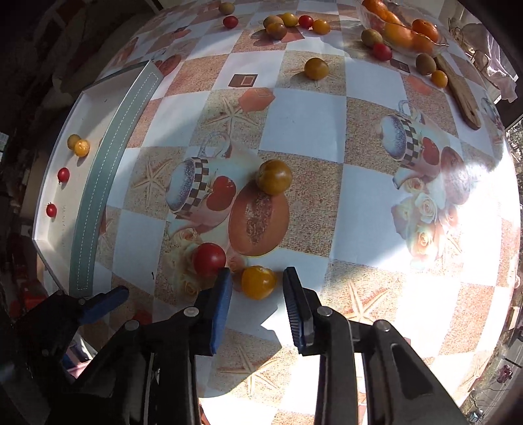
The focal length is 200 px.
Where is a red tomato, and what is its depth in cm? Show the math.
Pixel: (209, 259)
Opposite edges: (209, 242), (209, 276)
Size in the image = 276 − 242 = 34 px
True size ≈ 2.2 cm
Distance = focal length × true size / size in the image = 200 × 2.2 / 34 = 12.9 cm
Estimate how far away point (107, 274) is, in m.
0.164
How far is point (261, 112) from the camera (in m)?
0.147
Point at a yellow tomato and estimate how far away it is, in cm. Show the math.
Pixel: (258, 280)
Opposite edges: (241, 278), (275, 287)
Size in the image = √((275 − 241)² + (287 − 278)²) = 35 px
True size ≈ 2.1 cm
Distance = focal length × true size / size in the image = 200 × 2.1 / 35 = 12.0 cm
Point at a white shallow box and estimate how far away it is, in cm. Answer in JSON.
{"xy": [104, 115], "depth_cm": 20.3}
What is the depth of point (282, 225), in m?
0.132
